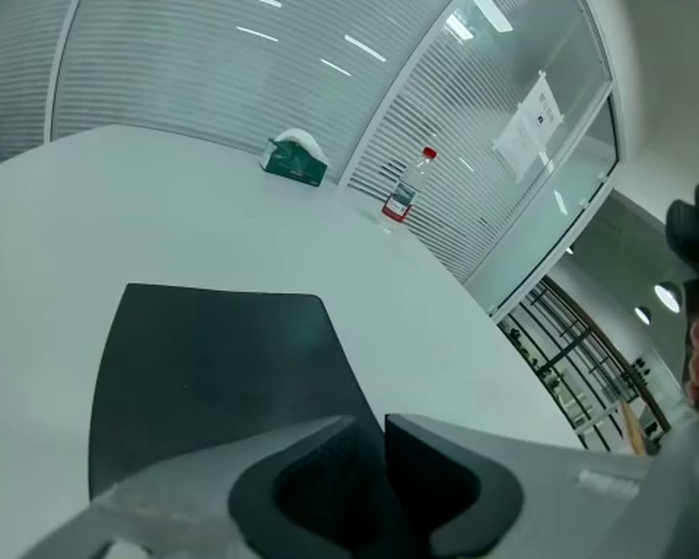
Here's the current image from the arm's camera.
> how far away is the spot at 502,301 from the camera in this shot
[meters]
The spot at 502,301 sits about 1.818 meters away.
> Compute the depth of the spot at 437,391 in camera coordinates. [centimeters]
Somewhere near 18.1 centimeters.
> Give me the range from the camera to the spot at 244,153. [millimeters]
Close to 577 millimeters.
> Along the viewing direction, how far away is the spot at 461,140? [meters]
0.767 meters, roughly.
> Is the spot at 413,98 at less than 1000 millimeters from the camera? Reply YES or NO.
YES
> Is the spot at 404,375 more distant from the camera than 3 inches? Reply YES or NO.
YES
